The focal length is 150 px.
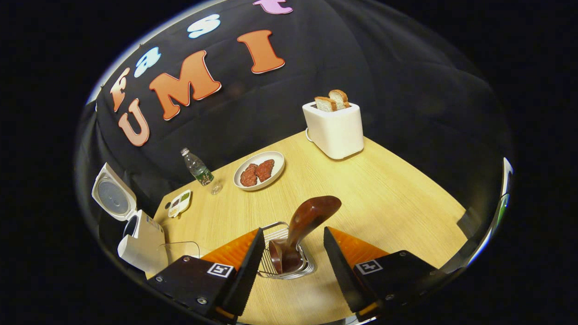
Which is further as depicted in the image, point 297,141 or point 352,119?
point 297,141

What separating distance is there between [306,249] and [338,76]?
2.676ft

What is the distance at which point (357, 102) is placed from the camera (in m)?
0.706

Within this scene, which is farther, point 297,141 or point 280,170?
point 297,141

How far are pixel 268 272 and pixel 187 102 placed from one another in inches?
31.82

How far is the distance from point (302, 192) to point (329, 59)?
2.350ft

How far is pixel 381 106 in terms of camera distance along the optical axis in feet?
2.139

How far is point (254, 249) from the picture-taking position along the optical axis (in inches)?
4.00

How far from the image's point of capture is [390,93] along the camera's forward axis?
0.546 metres

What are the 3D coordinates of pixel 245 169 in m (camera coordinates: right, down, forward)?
(-0.164, 0.030, 0.545)

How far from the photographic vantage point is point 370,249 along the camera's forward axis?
85mm

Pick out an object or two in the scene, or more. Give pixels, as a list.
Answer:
- brown scoop (282,254)

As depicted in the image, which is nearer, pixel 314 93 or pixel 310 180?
pixel 310 180

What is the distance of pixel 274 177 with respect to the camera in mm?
440

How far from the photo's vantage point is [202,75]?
49.1 cm

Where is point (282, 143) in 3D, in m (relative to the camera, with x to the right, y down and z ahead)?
(-0.031, -0.100, 0.676)

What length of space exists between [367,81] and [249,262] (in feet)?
3.082

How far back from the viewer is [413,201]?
0.709ft
